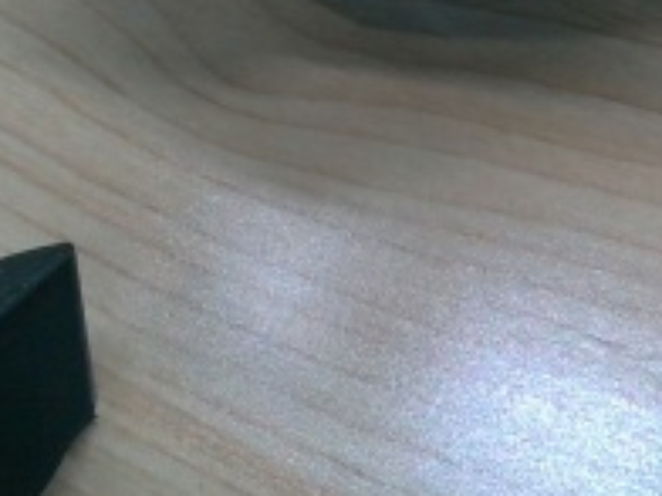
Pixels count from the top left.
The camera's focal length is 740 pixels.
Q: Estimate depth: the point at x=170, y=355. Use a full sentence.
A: The camera is separated from the point at x=170, y=355 by 106 millimetres.
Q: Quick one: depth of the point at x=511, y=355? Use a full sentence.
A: From the viewpoint of this photo, the point at x=511, y=355 is 103 millimetres away.
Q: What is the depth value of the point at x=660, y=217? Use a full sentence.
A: In this image, the depth of the point at x=660, y=217 is roughly 110 millimetres.
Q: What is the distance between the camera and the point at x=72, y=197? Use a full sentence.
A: In this image, the depth of the point at x=72, y=197 is roughly 117 millimetres.
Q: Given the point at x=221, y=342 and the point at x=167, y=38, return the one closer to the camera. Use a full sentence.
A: From the camera's viewpoint, the closer of the point at x=221, y=342 and the point at x=167, y=38 is the point at x=221, y=342.
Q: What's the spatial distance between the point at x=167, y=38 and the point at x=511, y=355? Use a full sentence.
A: In the real scene, the point at x=167, y=38 and the point at x=511, y=355 are separated by 79 millimetres, point to point.
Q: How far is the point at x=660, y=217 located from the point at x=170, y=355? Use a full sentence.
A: In the real scene, the point at x=660, y=217 and the point at x=170, y=355 are separated by 76 millimetres, point to point.
